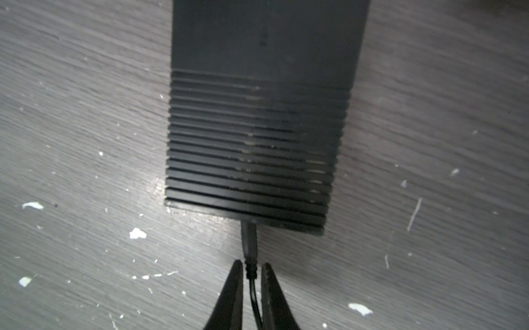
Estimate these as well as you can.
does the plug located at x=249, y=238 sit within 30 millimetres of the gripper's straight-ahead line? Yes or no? Yes.
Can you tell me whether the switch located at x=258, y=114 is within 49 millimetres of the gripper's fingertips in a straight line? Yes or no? No.
